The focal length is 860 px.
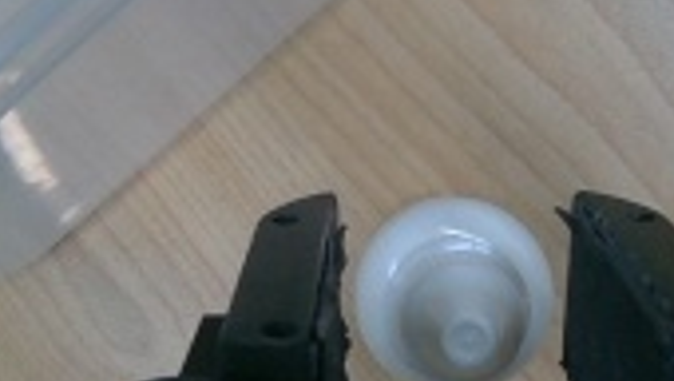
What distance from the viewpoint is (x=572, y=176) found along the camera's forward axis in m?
0.176

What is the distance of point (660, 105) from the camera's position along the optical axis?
0.174m

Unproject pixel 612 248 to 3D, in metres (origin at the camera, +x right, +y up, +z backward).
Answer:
(0.029, -0.006, -0.089)

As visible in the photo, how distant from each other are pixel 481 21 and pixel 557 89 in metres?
0.021

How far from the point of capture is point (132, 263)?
0.604ft

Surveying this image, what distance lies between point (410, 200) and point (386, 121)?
1.7 cm

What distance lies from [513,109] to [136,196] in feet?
0.265

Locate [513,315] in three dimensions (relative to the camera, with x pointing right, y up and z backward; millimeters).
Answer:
(19, -13, -92)

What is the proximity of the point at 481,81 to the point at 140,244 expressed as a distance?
0.079 meters

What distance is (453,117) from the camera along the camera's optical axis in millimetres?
178

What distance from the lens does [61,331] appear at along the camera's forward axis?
0.186 metres

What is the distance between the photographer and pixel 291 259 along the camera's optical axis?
0.089 meters

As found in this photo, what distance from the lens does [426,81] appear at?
178 millimetres

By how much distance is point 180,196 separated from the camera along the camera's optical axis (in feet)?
0.600

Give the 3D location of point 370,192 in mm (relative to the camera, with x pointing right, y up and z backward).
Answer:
(7, 0, -180)

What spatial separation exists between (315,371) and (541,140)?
0.114 m

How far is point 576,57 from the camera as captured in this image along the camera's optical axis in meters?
0.175
